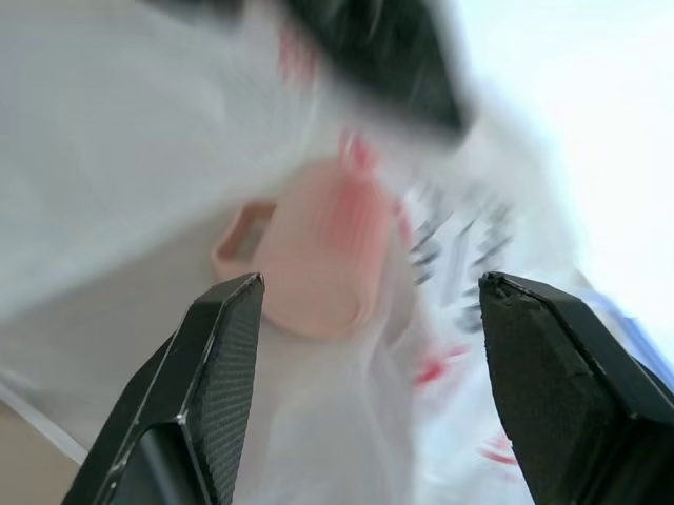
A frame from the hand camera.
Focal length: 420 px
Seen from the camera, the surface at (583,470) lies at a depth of 0.063 m.
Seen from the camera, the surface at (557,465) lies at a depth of 0.067 m.
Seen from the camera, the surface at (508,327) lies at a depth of 0.084 m.
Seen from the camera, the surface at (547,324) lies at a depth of 0.073 m.
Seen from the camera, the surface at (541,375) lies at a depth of 0.072 m.
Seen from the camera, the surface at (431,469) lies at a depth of 0.213 m.
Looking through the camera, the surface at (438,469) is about 0.215 m away.
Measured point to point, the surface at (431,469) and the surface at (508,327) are 0.162 m apart.
